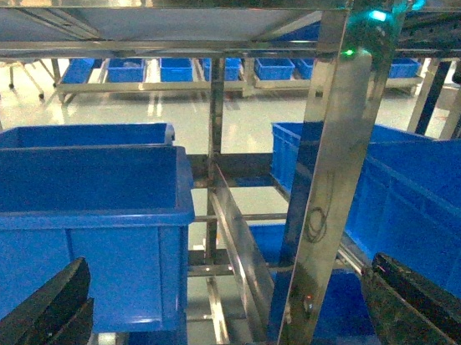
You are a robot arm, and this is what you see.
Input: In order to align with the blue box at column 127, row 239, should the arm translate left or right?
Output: Left.
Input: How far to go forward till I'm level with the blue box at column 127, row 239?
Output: 22.4 cm.
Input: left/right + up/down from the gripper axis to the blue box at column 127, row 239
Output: 9.0 cm to the left, 17.7 cm down.
